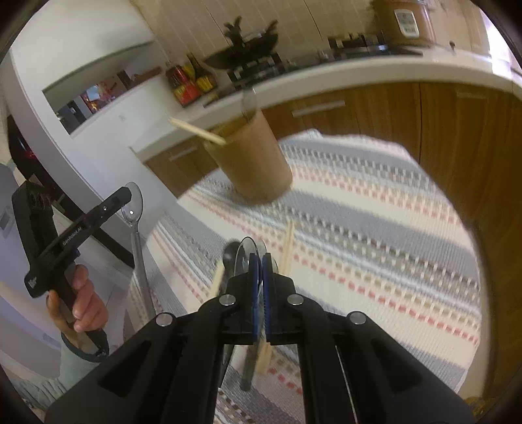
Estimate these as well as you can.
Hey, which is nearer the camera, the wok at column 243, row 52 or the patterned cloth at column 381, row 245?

The patterned cloth.

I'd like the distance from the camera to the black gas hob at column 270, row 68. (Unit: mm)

~611 mm.

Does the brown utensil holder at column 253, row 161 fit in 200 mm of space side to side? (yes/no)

Yes.

